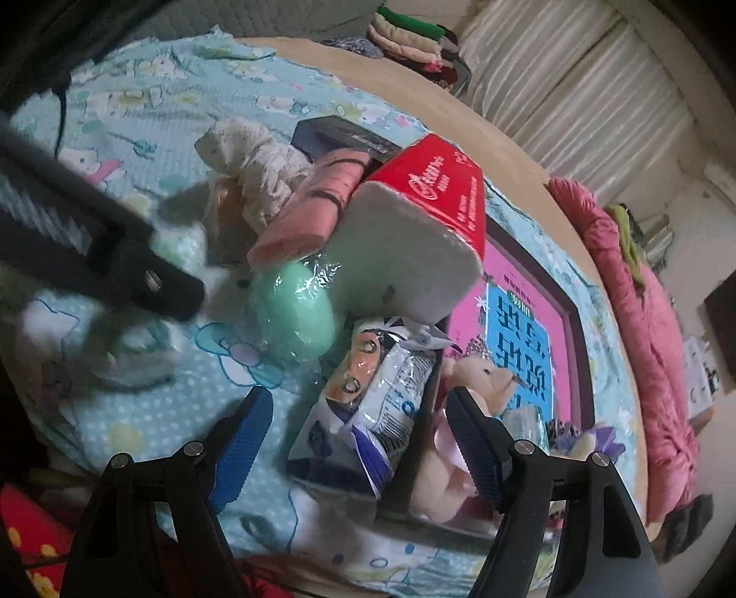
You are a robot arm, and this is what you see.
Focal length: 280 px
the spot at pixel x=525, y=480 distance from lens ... 2.2 inches
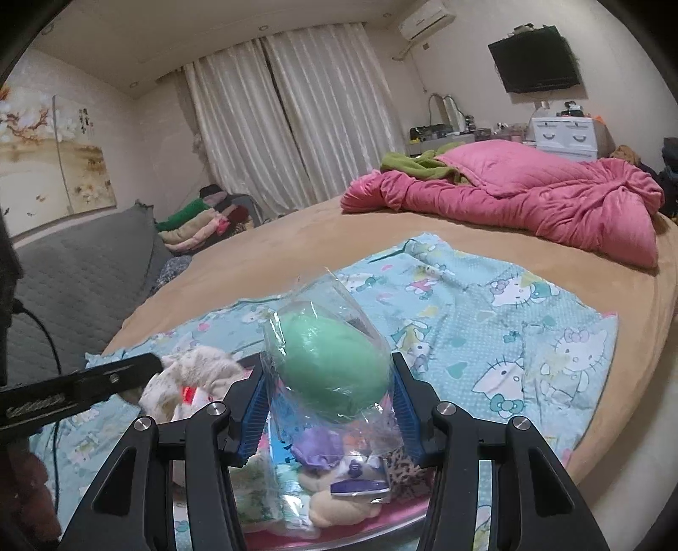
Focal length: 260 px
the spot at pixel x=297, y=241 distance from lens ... 42.0 inches
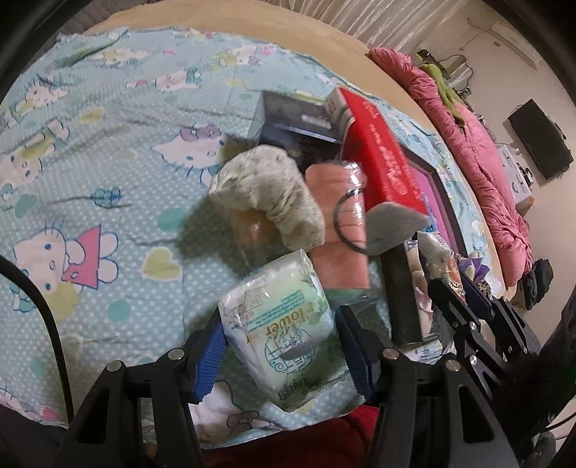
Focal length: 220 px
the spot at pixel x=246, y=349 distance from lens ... 3.7 inches
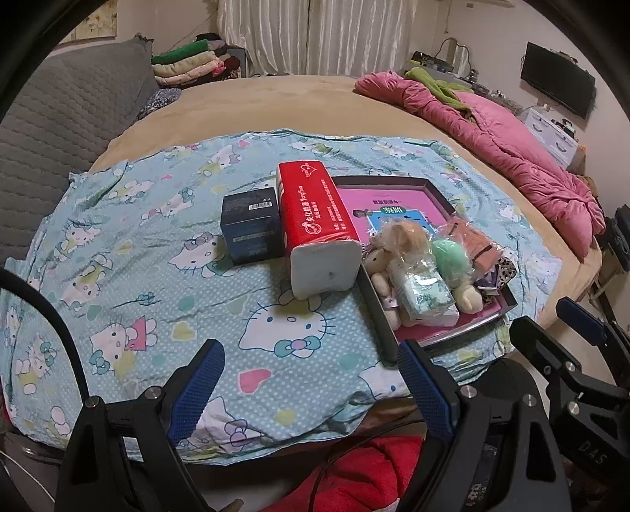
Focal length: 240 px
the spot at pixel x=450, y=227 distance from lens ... 11.7 inches
